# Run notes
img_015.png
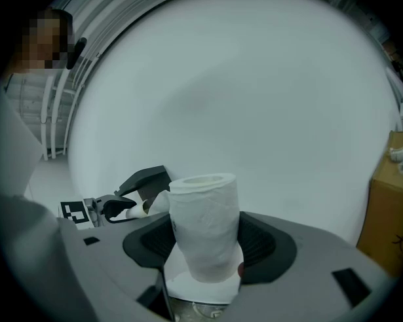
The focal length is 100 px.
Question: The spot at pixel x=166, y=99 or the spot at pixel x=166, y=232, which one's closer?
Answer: The spot at pixel x=166, y=232.

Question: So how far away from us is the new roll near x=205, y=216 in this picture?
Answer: 6.6 cm.

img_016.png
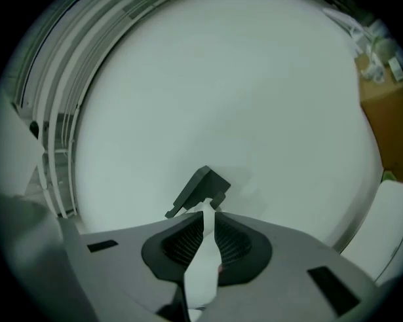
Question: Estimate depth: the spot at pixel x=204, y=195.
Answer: 30.2 cm.

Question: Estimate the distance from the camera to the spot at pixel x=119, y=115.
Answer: 41.5 cm.

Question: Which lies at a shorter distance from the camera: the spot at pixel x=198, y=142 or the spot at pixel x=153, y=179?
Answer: The spot at pixel x=198, y=142.

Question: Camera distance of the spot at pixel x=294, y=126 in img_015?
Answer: 18.5 cm.

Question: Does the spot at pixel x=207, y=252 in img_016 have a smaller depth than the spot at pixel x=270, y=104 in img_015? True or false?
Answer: False.

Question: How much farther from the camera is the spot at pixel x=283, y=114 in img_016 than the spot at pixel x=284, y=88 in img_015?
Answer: 6.1 cm.

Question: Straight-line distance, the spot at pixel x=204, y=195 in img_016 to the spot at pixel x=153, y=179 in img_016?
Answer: 21.5 cm.

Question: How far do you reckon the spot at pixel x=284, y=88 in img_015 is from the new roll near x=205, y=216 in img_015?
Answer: 33.9 cm.

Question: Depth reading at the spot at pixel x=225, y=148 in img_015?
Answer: 23.9 cm.

